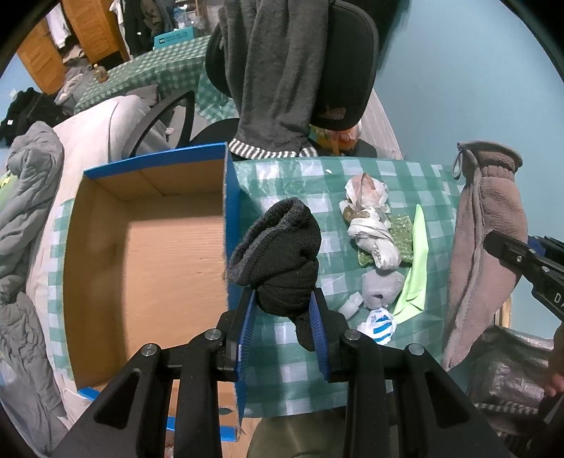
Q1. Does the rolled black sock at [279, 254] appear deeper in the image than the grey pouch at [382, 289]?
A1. Nope

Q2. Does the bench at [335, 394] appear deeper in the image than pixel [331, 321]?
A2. Yep

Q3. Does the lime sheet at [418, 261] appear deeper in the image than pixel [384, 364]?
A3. Yep

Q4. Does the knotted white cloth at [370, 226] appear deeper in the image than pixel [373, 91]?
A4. Nope

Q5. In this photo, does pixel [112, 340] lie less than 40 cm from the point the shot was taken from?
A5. Yep

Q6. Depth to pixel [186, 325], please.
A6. It's roughly 266 mm from the lens.

